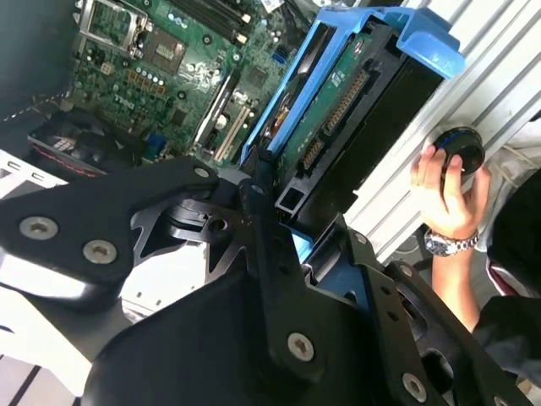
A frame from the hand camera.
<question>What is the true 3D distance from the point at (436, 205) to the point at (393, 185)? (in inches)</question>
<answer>3.0 inches</answer>
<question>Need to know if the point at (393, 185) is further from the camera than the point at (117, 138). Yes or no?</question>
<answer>Yes</answer>
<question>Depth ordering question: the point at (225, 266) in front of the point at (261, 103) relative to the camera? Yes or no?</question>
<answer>Yes</answer>
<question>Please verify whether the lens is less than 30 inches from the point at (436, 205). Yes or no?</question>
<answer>Yes</answer>
